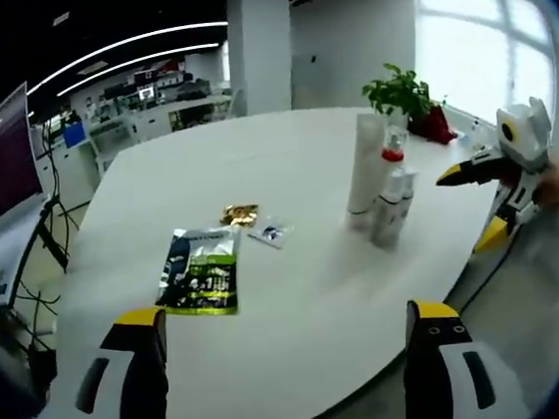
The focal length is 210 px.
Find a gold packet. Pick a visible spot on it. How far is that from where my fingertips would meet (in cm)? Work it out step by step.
Where the fingertips would meet: pixel (278, 290), depth: about 12.4 cm
Gold packet: pixel (239, 212), depth: about 38.9 cm
Ahead = object depth - fingertip depth = 38.9 - 12.4 = 26.5 cm
Right of the fingertips: about -7.8 cm
Down from the fingertips: about -4.2 cm
Straight-line distance = sqrt(ahead^2 + right^2 + down^2) = sqrt(26.5^2 + (-7.8)^2 + (-4.2)^2) = 27.9 cm
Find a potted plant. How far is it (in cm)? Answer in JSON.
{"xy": [403, 95], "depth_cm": 76.8}
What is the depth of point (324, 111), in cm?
125.2
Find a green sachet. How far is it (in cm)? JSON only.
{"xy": [198, 268], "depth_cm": 27.9}
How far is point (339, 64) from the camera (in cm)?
250.3
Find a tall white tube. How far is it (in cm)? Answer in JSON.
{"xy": [366, 164], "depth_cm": 27.8}
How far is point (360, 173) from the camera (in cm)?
28.8
